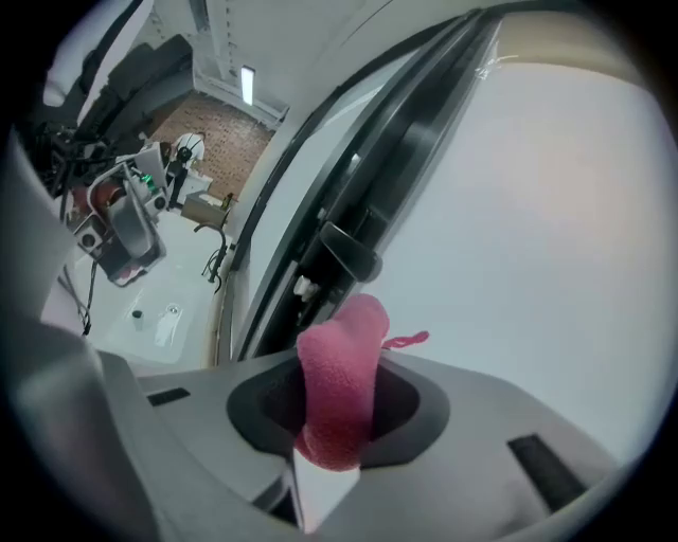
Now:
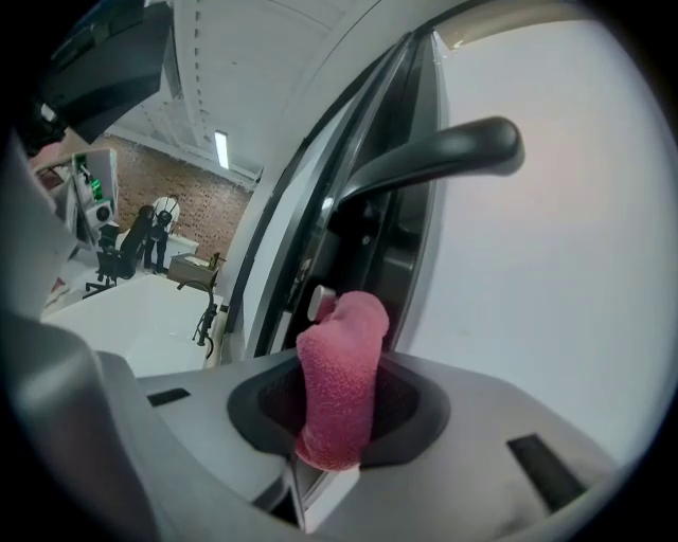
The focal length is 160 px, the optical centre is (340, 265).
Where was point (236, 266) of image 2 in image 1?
[248, 207]
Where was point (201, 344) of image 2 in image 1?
[211, 281]
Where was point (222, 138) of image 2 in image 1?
[249, 74]
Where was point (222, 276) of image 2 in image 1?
[233, 216]
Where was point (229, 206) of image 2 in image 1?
[247, 144]
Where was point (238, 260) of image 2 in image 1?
[250, 202]
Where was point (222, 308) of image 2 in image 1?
[231, 247]
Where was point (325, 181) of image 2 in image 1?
[326, 191]
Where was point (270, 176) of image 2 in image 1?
[295, 118]
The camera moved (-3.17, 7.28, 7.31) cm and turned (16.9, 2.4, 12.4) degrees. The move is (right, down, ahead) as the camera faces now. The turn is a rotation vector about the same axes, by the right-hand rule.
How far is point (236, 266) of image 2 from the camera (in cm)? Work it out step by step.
Same point in image 1: (248, 207)
Lens distortion: too large to triangulate
Depth by eye ≈ 219.1 cm
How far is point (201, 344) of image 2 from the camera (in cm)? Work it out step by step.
Same point in image 1: (211, 281)
Lens distortion: too large to triangulate
Depth by eye ≈ 56.9 cm
